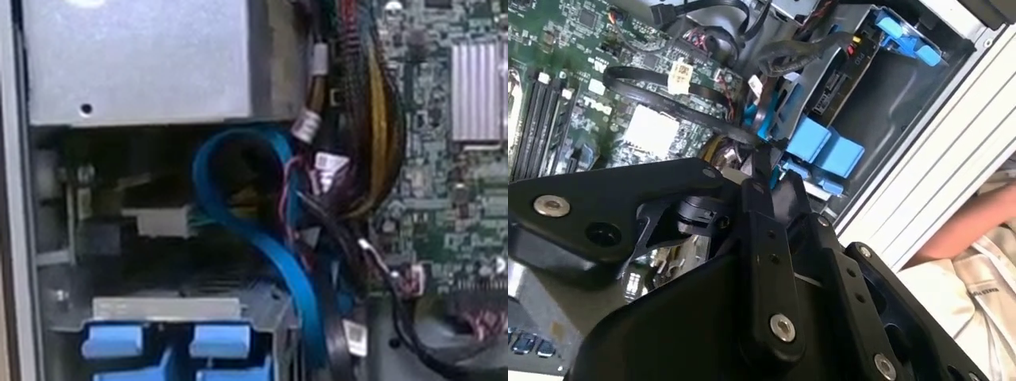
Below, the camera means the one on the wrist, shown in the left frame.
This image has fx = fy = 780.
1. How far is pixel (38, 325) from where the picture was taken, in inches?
about 8.8 inches
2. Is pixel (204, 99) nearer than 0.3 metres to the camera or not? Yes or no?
yes
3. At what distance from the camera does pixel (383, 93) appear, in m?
about 0.267 metres
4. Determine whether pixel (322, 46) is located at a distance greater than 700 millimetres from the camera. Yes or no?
no
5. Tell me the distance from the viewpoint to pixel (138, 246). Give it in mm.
about 281 millimetres
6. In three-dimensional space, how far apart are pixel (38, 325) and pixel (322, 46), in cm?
about 18.4 centimetres
